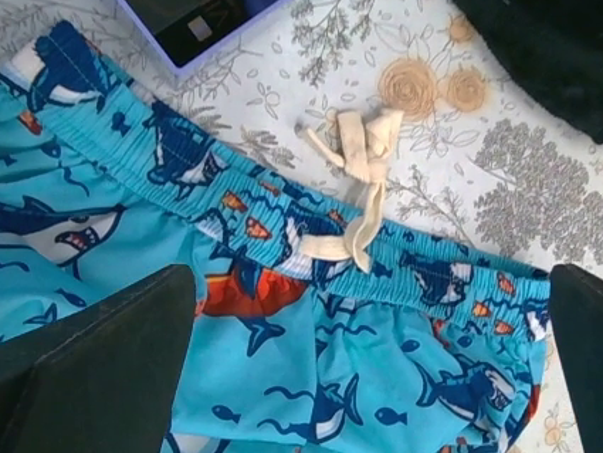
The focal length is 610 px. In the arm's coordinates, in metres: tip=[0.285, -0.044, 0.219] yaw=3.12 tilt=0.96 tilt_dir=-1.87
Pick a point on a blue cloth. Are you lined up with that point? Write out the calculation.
Blue cloth: pixel (36, 186)
Going straight down, the gripper lands at: (247, 238)
Offset right in the image ≈ -0.099 m
Offset up in the image ≈ 0.025 m
Image right, in the arm's axes = (cos(yaw), sin(yaw)) = (cos(3.12), sin(3.12)) = (-1.000, 0.022)
Image up, in the arm's axes = (-sin(yaw), cos(yaw)) = (-0.022, -1.000)
Move = offset right × image right + offset up × image up = -0.099 × (-1.000, 0.022) + 0.025 × (-0.022, -1.000) = (0.098, -0.027) m
New position = tip + move = (0.285, -0.044) + (0.098, -0.027) = (0.383, -0.071) m
Length of the move = √(0.098² + (-0.027)²) = 0.102 m
Lined up (within 0.02 m)? 0.102 ≥ 0.02, so no
